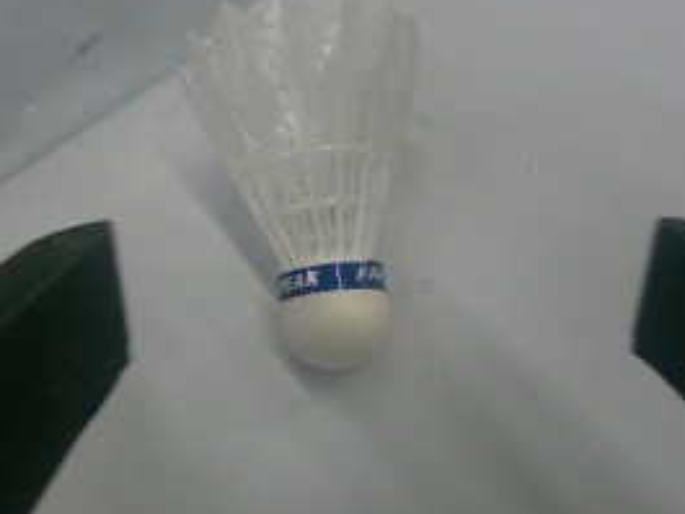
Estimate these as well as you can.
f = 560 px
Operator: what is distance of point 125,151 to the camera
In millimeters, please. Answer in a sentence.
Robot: The z-distance from the camera to point 125,151 is 180 millimeters.
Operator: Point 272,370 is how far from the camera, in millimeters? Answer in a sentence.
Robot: Measured from the camera, point 272,370 is 142 millimeters away.
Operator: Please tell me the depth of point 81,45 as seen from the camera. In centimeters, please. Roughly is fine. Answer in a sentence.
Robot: The z-distance from the camera to point 81,45 is 20 centimeters.
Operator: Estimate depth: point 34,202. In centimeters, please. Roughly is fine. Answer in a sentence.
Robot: Looking through the camera, point 34,202 is about 17 centimeters away.
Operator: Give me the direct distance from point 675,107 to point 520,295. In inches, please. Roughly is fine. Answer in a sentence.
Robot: The vector from point 675,107 to point 520,295 has a length of 3 inches.
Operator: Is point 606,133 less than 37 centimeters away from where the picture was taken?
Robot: Yes.
